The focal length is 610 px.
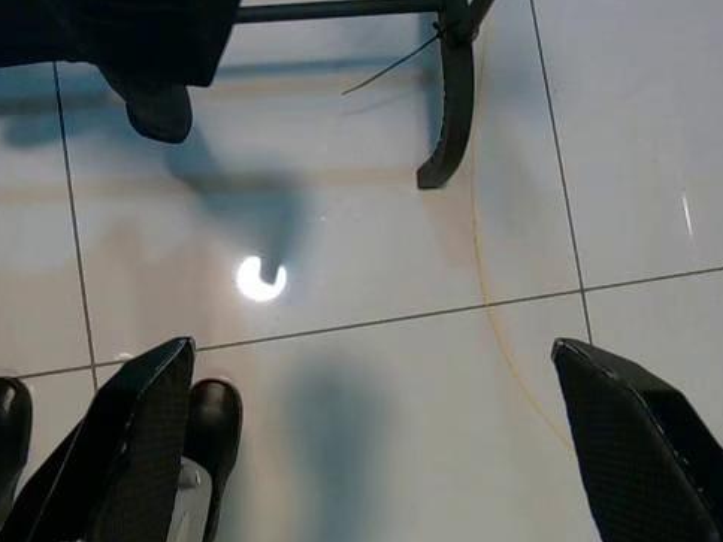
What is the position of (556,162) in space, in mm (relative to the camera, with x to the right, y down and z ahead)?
(218, -122, 696)

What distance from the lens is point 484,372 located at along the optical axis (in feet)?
2.208

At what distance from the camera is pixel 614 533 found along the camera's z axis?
0.092 metres

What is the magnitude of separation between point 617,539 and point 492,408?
60.1cm

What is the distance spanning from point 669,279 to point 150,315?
0.585m

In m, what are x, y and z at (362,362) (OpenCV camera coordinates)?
(0.000, 0.098, 0.650)

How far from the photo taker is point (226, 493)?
2.027 feet

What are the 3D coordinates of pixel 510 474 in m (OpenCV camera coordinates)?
(0.161, 0.222, 0.669)

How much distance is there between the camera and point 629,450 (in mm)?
89

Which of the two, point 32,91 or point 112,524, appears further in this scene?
point 32,91

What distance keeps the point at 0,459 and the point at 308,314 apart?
0.328 metres

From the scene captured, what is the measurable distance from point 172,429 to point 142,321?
0.556m

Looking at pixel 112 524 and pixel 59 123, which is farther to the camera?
pixel 59 123

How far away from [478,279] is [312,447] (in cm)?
25.5

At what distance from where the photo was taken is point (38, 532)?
0.211 ft

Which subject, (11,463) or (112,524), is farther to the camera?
(11,463)

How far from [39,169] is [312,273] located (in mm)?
304

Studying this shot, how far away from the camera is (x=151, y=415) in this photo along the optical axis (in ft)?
0.281

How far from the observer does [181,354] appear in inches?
4.09

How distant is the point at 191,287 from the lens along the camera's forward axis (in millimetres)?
624

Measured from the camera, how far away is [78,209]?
0.613 m
